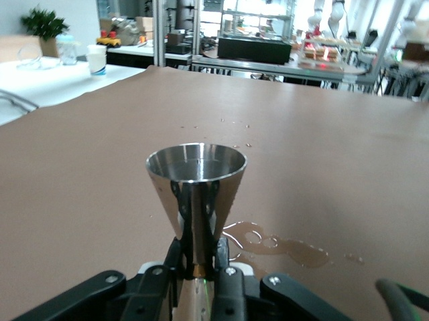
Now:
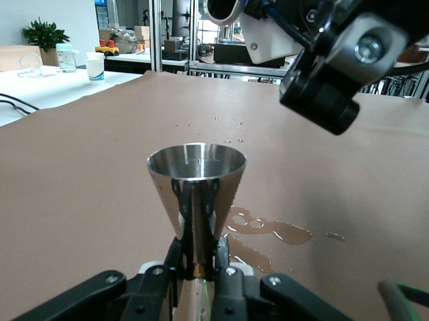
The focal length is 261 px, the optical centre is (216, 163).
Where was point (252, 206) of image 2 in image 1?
[264, 222]
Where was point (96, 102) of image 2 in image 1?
[98, 100]
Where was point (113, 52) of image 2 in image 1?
[114, 44]
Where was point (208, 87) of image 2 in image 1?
[213, 84]
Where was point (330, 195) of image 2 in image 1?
[345, 210]
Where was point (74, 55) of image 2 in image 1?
[74, 48]
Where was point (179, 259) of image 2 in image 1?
on the gripper
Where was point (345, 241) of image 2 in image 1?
[364, 264]
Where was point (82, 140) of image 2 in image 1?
[85, 142]
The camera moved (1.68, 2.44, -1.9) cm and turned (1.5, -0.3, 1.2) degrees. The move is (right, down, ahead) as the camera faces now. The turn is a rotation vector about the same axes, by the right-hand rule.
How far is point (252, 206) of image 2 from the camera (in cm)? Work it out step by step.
Same point in image 1: (264, 222)
Lens distortion: small
Corrected for the turn = (264, 222) rotated by (-1.5, 0.3, -1.2) degrees = (267, 228)
Shift in y = 228 - 206 = 22 px
Pixels from centre = 228 - 163 = 65 px
Depth = (focal length * move down - pixels from centre * move ahead) / shift = (261 * 2.44 - 65 * (-1.9)) / 22 = (636.84 - (-123.5)) / 22 = 760.34 / 22 = 34.6 cm
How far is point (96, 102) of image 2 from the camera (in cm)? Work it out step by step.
Same point in image 1: (98, 100)
Lens distortion: small
Corrected for the turn = (98, 100) rotated by (-1.5, 0.3, -1.2) degrees = (99, 110)
Shift in y = 110 - 102 = 8 px, too small to triangulate
Depth by eye ~ 73.6 cm
